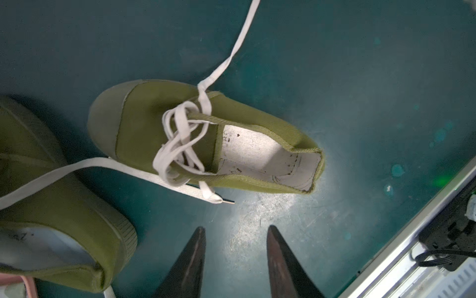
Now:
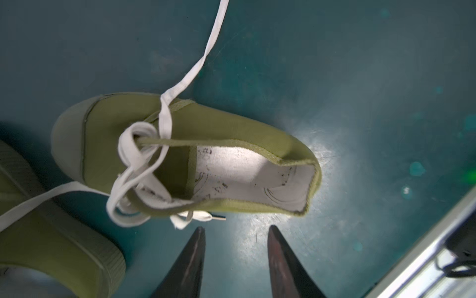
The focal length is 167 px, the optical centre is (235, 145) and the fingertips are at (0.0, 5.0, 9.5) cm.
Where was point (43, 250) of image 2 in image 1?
[68, 216]
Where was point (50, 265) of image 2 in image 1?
[76, 230]
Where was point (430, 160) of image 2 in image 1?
[408, 164]
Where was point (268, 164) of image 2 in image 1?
[278, 153]
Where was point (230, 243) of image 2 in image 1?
[237, 226]
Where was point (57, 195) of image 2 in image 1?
[82, 167]
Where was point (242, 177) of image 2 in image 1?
[254, 164]
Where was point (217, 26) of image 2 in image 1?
[243, 34]
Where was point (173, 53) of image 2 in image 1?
[201, 52]
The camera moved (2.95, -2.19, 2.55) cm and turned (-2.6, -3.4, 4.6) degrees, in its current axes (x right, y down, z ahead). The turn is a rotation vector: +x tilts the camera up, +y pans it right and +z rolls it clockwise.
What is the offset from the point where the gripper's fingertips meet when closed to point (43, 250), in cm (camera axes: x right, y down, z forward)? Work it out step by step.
Same point in image 1: (68, 216)
Lens distortion: small
With the camera's turn undone = (68, 216) rotated by (2.6, 3.4, -4.6) degrees = (95, 216)
Disparity in x = 95 − 43 = 52 px
Pixels from centre = 95 − 235 = -140 px
Depth = (focal length × move right − pixels from centre × move ahead) / disparity = (167 × 2.95 − (-140) × 2.55) / 52 = (492.65 − (-357)) / 52 = 849.65 / 52 = 16.3 cm
Right of the camera ≈ -18.9 cm
Down from the camera ≈ 9.7 cm
Offset = (right, down, depth) − fingertips = (-18.9, 9.7, 16.3) − (0.0, 5.0, 9.5) = (-18.9, 4.7, 6.8) cm
Between the fingers? no
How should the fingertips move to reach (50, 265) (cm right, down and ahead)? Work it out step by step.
Same point in image 1: (76, 230)
Lens distortion: small
With the camera's turn undone = (76, 230) rotated by (2.6, 3.4, -4.6) degrees = (103, 228)
Disparity in x = 103 − 50 = 53 px
Pixels from centre = 103 − 235 = -132 px
Depth = (focal length × move right − pixels from centre × move ahead) / disparity = (167 × 2.95 − (-132) × 2.55) / 53 = (492.65 − (-336.6)) / 53 = 829.25 / 53 = 15.6 cm
Right of the camera ≈ -17.4 cm
Down from the camera ≈ 10.6 cm
Offset = (right, down, depth) − fingertips = (-17.4, 10.6, 15.6) − (0.0, 5.0, 9.5) = (-17.4, 5.6, 6.1) cm
Between the fingers? no
